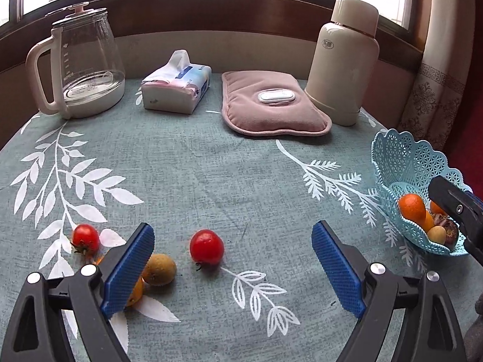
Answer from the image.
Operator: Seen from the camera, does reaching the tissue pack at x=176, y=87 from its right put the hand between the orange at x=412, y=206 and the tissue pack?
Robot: yes
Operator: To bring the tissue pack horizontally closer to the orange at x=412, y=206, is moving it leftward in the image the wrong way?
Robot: yes
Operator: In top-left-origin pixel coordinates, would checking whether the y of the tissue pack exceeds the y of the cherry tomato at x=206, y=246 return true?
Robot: no
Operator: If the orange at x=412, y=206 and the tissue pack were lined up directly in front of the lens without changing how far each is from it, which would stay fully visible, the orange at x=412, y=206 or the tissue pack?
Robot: the orange
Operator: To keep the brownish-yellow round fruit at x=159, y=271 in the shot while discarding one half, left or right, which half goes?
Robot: right
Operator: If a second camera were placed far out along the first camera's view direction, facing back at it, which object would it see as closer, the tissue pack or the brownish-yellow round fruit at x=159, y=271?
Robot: the tissue pack
